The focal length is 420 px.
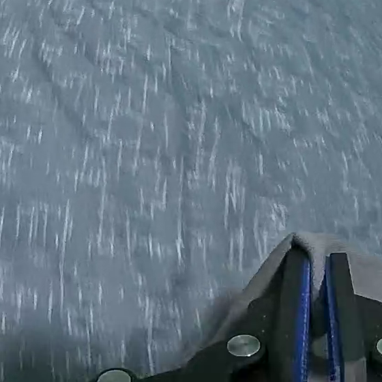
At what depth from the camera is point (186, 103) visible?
8.53 inches

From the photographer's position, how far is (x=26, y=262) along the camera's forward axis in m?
0.156

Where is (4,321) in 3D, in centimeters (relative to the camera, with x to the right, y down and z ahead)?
(-7.3, 4.9, 14.3)

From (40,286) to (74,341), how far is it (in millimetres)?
24

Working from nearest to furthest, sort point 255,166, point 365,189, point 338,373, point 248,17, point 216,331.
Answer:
point 338,373
point 216,331
point 255,166
point 365,189
point 248,17

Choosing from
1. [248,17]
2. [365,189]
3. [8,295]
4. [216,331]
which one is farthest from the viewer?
[248,17]

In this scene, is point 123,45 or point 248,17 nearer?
point 123,45

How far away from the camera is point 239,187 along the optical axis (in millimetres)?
207

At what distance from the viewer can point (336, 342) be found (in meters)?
0.081

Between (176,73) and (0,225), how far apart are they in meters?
0.122

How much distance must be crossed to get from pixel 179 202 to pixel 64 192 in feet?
0.169

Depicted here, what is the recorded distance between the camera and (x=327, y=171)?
9.15 inches

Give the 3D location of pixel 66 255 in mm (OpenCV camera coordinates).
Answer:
(-51, 26, 163)

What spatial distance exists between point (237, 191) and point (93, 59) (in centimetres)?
10.0

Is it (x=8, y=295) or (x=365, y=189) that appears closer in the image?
(x=8, y=295)

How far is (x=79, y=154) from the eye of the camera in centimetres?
18.2

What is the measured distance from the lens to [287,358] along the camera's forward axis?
78 millimetres

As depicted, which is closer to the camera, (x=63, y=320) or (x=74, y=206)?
(x=63, y=320)

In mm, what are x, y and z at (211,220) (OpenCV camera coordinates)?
(9, 13, 193)

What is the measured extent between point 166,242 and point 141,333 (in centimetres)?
4.1

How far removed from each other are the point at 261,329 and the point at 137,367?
8.4 centimetres

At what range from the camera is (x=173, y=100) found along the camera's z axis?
214 mm

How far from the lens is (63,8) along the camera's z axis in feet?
0.703
